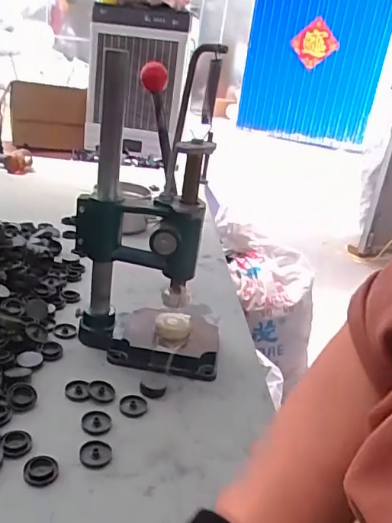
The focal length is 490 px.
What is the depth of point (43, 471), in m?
0.471
